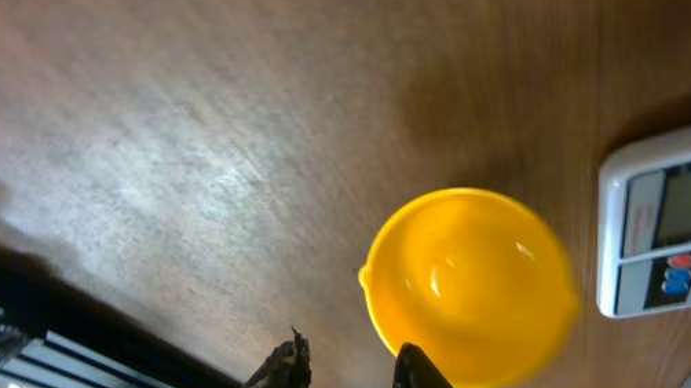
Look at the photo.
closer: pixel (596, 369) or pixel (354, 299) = pixel (354, 299)
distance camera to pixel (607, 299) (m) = 0.265
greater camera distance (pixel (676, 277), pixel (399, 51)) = pixel (676, 277)
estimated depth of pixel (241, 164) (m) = 0.177
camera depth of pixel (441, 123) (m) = 0.172
